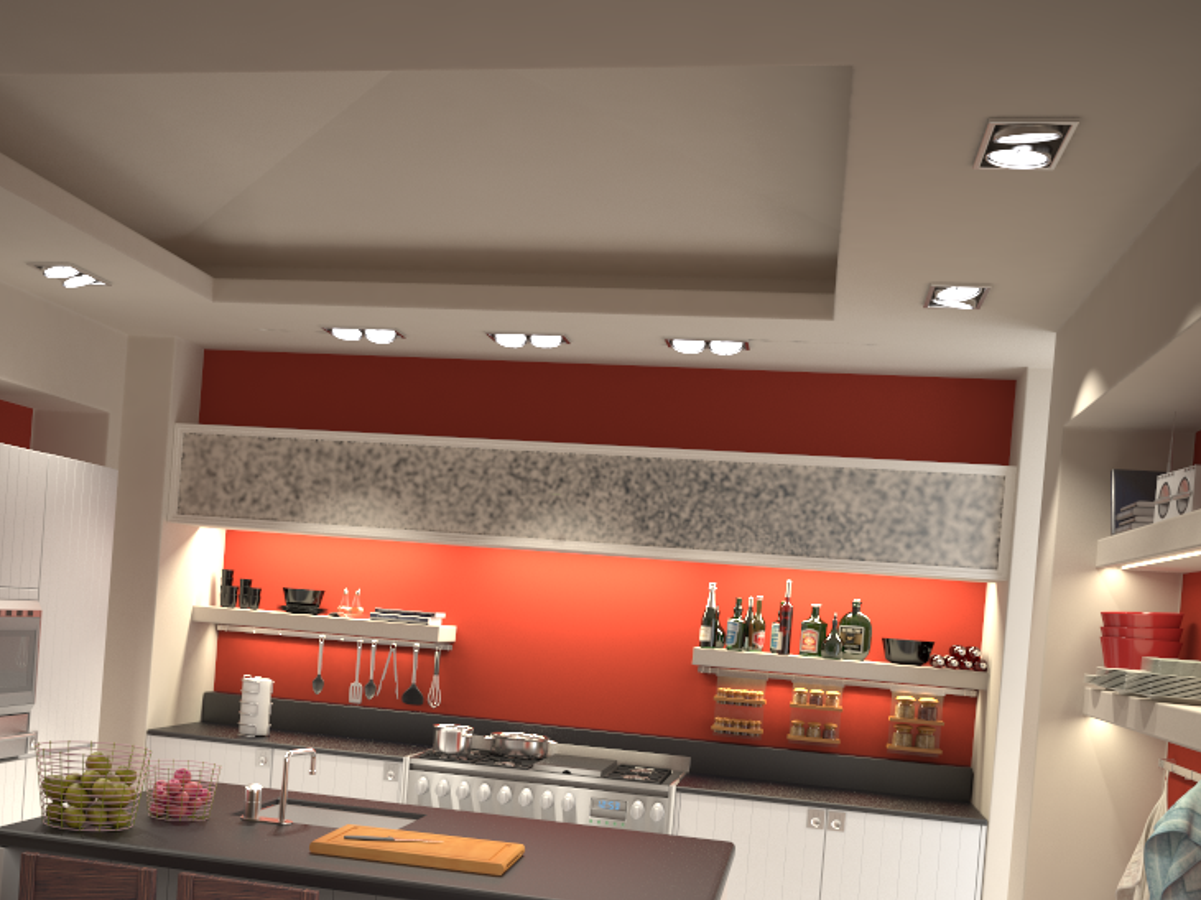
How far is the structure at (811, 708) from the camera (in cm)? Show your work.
Edges: (814, 679), (814, 745)
Actual span ≈ 32.8 cm
Apparent span = 745 - 679 = 66 px
Focal length ≈ 1460 px
Depth = focal length × actual span / apparent span = 1460 × 32.8 / 66 = 725.6 cm
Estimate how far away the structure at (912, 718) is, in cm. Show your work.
Edges: (918, 688), (918, 755)
Actual span ≈ 33.0 cm
Apparent span = 755 - 688 = 67 px
Depth = focal length × actual span / apparent span = 1460 × 33.0 / 67 = 719.1 cm
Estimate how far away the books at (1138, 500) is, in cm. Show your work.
Edges: (1129, 469), (1129, 530)
Actual span ≈ 21.1 cm
Apparent span = 530 - 469 = 61 px
Depth = focal length × actual span / apparent span = 1460 × 21.1 / 61 = 505.0 cm
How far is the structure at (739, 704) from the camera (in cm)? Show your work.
Edges: (742, 671), (737, 737)
Actual span ≈ 33.4 cm
Apparent span = √((742 - 737)² + (737 - 671)²) = 66 px
Depth = focal length × actual span / apparent span = 1460 × 33.4 / 66 = 738.8 cm
